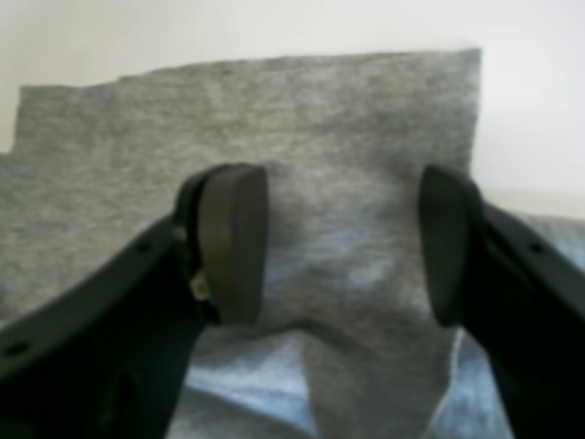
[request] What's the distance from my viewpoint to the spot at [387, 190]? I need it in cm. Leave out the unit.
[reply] 11
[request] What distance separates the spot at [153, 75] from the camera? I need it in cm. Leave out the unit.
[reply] 16
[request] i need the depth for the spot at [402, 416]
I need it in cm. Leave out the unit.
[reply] 10
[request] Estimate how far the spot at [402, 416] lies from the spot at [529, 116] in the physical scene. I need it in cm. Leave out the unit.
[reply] 10
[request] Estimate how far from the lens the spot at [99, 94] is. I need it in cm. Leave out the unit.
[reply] 16
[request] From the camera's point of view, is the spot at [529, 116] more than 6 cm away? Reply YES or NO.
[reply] YES.
